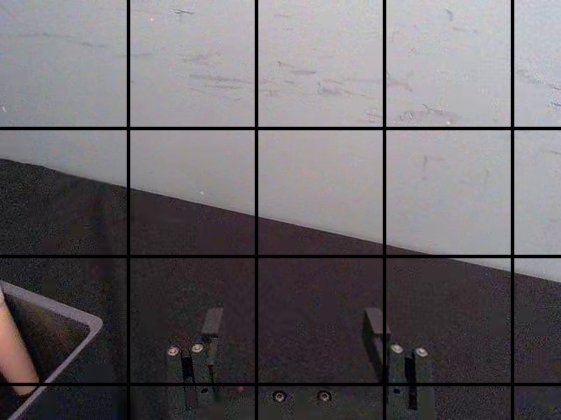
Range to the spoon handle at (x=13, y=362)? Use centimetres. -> I'd say 15.8 centimetres.
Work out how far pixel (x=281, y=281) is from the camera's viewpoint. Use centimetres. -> It's 34.6 centimetres away.
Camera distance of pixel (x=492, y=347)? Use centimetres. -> Roughly 30.1 centimetres from the viewpoint.
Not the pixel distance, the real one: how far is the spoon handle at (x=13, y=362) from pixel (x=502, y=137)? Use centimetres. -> My estimate is 40.4 centimetres.
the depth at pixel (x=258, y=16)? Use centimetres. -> 32.8 centimetres, roughly.
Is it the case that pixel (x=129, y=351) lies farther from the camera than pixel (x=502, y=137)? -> No
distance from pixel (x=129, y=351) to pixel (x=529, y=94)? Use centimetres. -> 40.4 centimetres or so.
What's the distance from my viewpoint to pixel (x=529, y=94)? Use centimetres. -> Approximately 30.6 centimetres.
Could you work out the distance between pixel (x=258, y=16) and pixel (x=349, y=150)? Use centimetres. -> ~16.2 centimetres
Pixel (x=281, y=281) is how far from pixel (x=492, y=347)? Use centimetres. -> approx 19.7 centimetres
